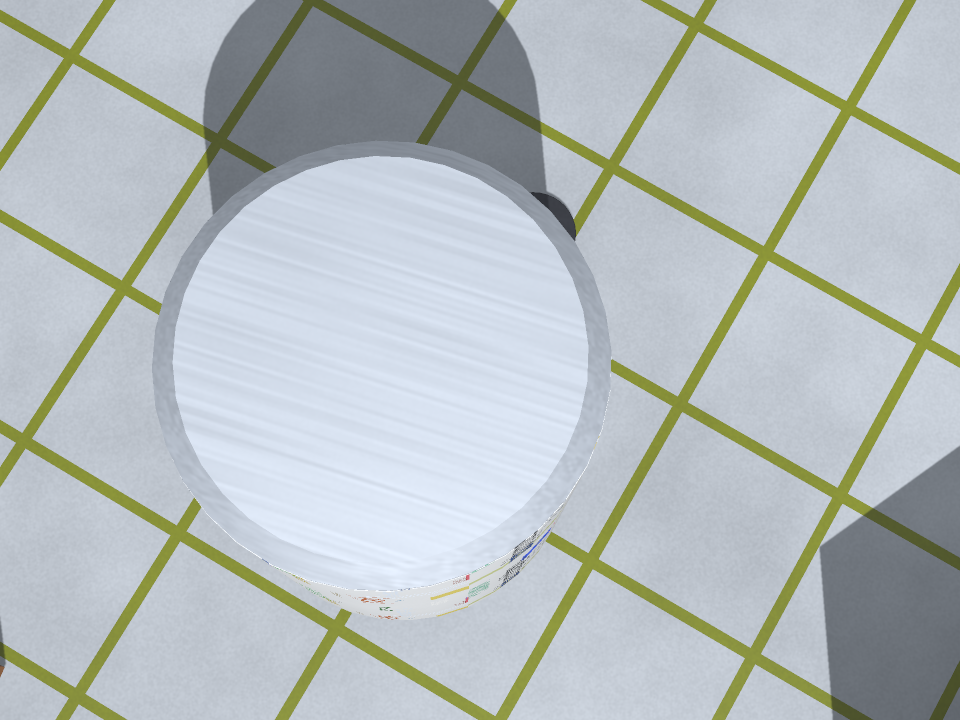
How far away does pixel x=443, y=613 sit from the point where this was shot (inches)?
about 13.7 inches
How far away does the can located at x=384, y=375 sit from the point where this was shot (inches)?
about 10.2 inches
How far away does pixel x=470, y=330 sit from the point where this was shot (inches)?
about 10.3 inches
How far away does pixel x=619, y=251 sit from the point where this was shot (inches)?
about 14.9 inches
